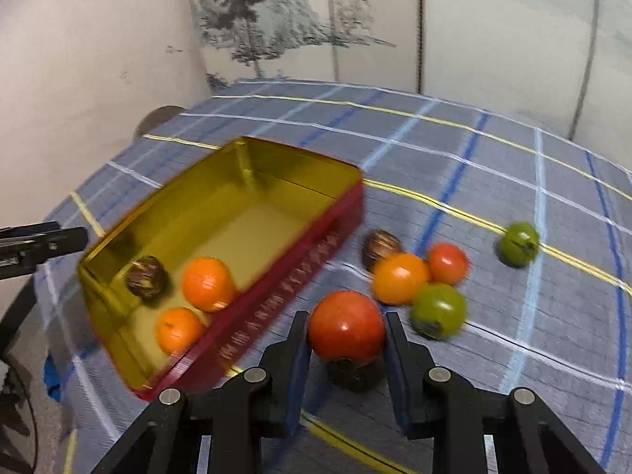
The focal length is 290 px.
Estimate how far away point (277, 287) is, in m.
0.180
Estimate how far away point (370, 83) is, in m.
0.962
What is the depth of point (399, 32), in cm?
72.0
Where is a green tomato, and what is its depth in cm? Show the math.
Location: (439, 306)
Edge pixels: (434, 338), (443, 283)
Span in the image = √((443 - 434)² + (338 - 283)²) = 56 px
Real span ≈ 3.4 cm
Depth = focal length × real span / span in the image = 290 × 3.4 / 56 = 17.6 cm
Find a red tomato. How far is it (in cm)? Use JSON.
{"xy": [346, 325], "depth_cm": 10.0}
